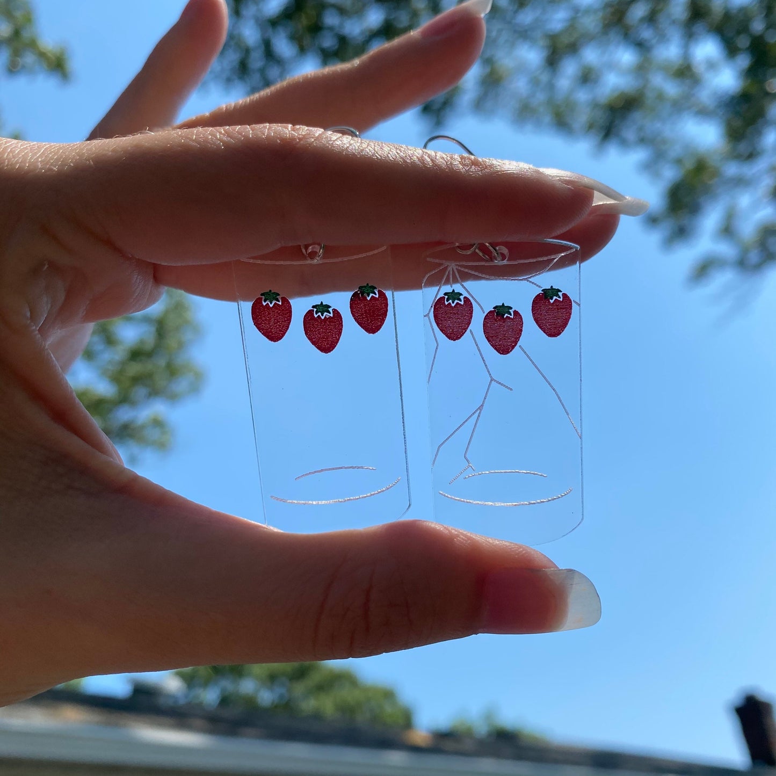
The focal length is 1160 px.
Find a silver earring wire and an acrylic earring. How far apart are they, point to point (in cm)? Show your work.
Silver earring wire: at (320, 247), depth ≈ 17.0 cm
Acrylic earring: at (503, 386), depth ≈ 17.1 cm
Offset across the image ≈ 3.4 cm
Depth offset = 17.1 - 17.0 = 0.1 cm
Distance = √(offset across the image² + depth offset²) = √(3.4² + 0.1²) = 3.4 cm
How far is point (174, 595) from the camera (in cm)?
15.3
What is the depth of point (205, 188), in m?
0.160
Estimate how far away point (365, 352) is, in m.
0.173
